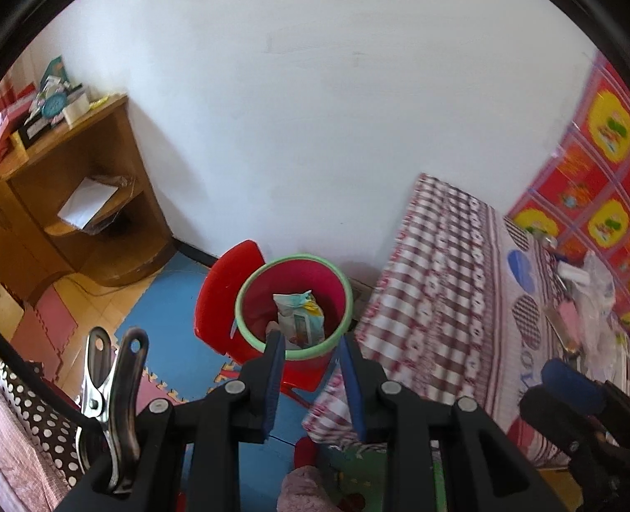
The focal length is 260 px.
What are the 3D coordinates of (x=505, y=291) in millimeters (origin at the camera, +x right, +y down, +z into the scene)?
(263, 43, 275)

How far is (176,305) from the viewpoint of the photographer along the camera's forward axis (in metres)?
0.97

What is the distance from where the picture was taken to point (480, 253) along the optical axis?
1.001 ft

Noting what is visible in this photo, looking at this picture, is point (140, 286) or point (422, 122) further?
point (140, 286)

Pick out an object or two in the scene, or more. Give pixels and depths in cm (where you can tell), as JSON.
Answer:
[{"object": "bin", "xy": [294, 308], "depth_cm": 63.4}, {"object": "litter", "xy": [582, 297]}, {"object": "checked tabletop", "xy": [453, 289], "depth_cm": 26.4}]

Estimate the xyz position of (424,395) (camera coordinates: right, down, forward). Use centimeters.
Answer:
(10.0, 12.4, 18.9)

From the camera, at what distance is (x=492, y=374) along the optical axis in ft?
0.67

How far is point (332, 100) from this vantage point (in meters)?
0.38

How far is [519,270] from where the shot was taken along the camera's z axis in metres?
0.30

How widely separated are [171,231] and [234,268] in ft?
2.06

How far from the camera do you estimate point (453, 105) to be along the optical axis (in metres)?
0.30

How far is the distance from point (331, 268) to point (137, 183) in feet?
2.48

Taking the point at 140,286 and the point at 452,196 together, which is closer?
the point at 452,196

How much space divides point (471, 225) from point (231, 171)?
54.6cm

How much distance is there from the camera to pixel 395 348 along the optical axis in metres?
0.21

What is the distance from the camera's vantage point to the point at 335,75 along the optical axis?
1.103 feet

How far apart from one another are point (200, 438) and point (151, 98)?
75.7 cm

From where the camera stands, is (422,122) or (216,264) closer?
(422,122)
